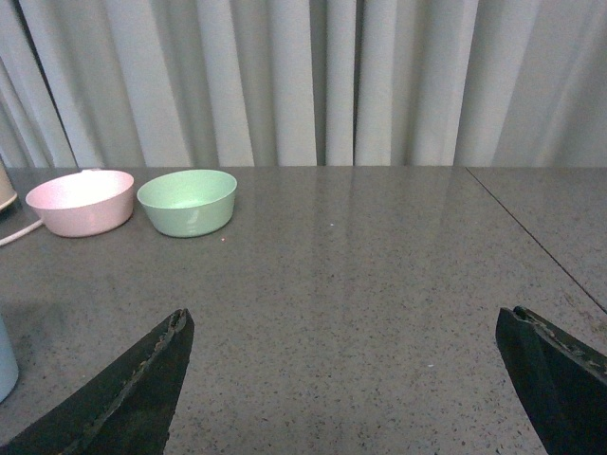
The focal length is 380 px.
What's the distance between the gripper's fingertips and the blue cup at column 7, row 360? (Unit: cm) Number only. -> 28.0
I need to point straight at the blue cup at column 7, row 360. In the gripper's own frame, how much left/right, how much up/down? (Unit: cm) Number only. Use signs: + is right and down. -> [-21.7, 14.1]
